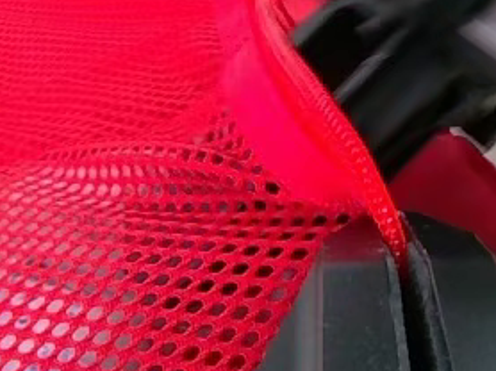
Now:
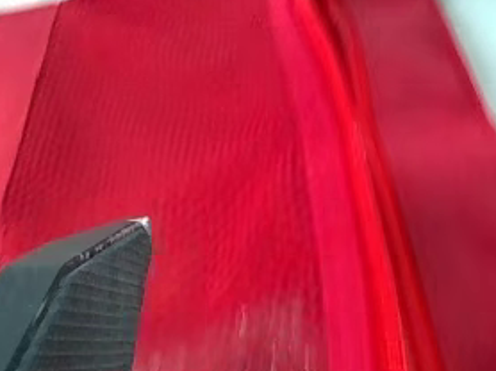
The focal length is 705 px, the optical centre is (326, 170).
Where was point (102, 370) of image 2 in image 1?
on the gripper
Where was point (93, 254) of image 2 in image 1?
on the gripper
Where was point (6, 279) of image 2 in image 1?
on the gripper
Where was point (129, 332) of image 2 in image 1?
on the gripper
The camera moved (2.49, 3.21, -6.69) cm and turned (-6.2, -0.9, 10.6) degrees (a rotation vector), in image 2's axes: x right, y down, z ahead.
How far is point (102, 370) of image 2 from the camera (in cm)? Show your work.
In image 1: it moves with the camera, so can't triangulate
Depth by eye ≈ 8.2 cm
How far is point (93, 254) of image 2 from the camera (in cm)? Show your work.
In image 1: it moves with the camera, so can't triangulate
Depth by eye ≈ 8.3 cm
